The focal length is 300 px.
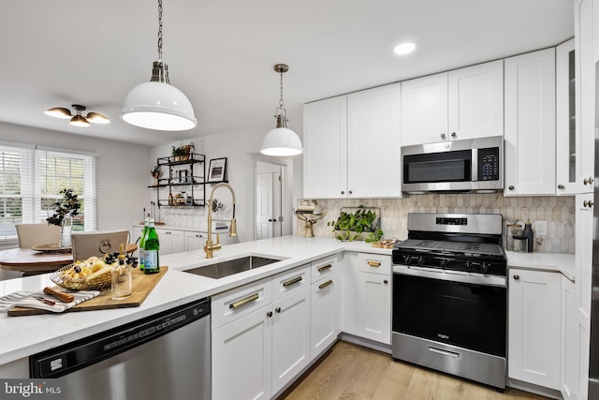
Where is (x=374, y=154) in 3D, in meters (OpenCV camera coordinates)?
(0.72, -0.44, 2.85)

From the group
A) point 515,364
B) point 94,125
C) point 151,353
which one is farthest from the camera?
point 94,125

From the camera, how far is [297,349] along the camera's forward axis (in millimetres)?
2059

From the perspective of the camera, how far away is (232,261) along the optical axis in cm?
225

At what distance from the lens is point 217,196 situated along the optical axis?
4.87 meters

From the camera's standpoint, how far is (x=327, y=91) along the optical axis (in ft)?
9.77

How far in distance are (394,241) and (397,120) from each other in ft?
3.68

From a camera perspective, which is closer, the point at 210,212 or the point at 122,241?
the point at 210,212

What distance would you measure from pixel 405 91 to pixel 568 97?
1131 millimetres

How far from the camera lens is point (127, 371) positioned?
1064mm

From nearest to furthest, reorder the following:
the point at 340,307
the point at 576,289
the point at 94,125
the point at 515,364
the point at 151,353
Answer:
the point at 151,353
the point at 576,289
the point at 515,364
the point at 340,307
the point at 94,125

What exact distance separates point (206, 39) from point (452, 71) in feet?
6.44

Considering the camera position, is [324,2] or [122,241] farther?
[122,241]

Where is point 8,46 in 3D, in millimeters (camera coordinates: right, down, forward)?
(-2077, -1097, 2121)

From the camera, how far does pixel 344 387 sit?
2.10m

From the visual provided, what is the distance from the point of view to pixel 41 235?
3.69 metres

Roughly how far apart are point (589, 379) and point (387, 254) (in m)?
1.33

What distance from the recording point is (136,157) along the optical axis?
5.79 metres

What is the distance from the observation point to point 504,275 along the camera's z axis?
6.57 feet

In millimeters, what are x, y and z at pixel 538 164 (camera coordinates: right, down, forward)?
(1736, -258, 2154)

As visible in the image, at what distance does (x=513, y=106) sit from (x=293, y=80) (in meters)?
1.77

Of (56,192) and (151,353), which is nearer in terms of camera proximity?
(151,353)

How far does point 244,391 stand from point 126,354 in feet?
2.58
